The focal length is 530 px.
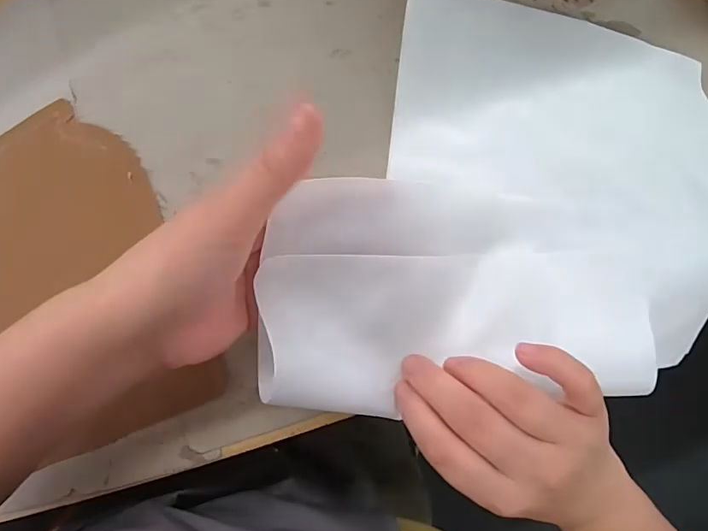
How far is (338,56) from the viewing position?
0.29 metres

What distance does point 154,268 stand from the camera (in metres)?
0.20

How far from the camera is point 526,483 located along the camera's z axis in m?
0.22

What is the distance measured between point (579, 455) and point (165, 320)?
20.0 cm

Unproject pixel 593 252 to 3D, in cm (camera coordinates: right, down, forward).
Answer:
(13.4, -1.0, 27.4)

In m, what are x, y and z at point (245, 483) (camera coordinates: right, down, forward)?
(-0.072, 0.145, 0.326)

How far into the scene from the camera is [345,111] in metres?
0.29

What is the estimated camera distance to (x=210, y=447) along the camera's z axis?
288 mm

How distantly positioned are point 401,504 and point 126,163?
0.31 meters

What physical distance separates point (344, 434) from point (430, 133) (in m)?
0.30

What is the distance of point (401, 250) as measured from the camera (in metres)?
0.27

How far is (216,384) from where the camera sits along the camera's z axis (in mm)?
287

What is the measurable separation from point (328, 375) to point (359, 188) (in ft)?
0.30

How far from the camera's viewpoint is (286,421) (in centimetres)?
28.9

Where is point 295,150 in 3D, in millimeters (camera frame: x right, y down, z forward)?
(-21, -43, 194)

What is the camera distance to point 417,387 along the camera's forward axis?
25.4 cm
